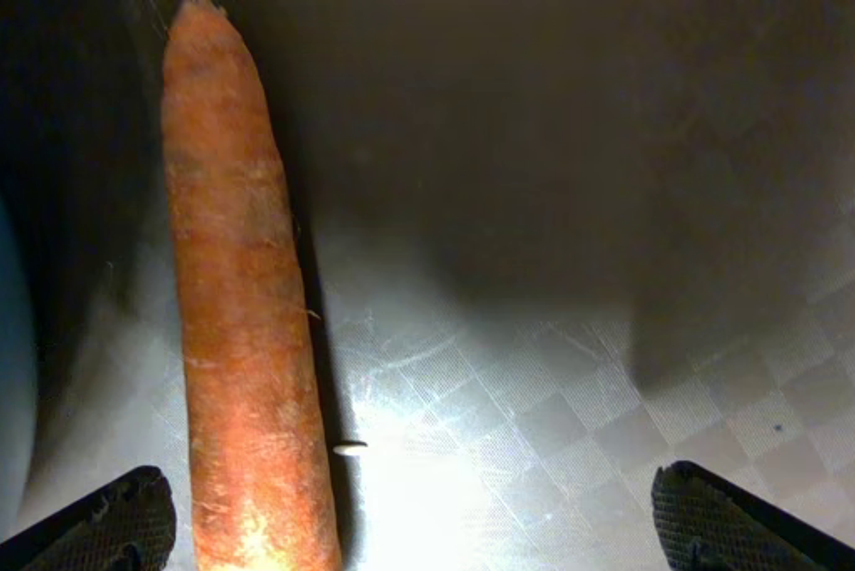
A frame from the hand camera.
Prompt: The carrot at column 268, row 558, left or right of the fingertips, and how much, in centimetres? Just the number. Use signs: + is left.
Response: 2.5

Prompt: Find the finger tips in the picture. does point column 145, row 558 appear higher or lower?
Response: lower

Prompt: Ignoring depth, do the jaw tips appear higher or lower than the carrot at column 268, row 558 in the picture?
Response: higher

